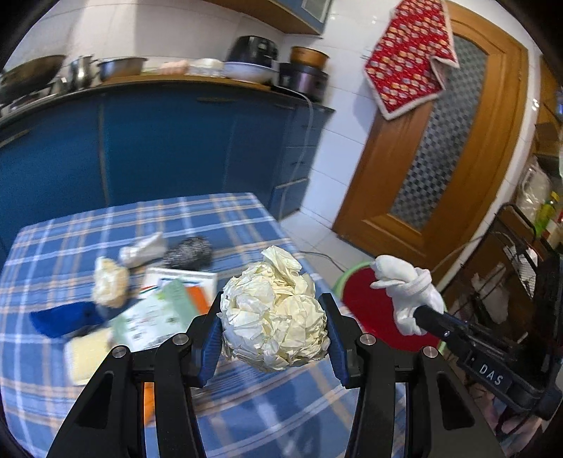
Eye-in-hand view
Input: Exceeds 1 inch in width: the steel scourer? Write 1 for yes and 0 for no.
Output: 1
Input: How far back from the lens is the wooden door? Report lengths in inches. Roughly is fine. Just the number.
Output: 35
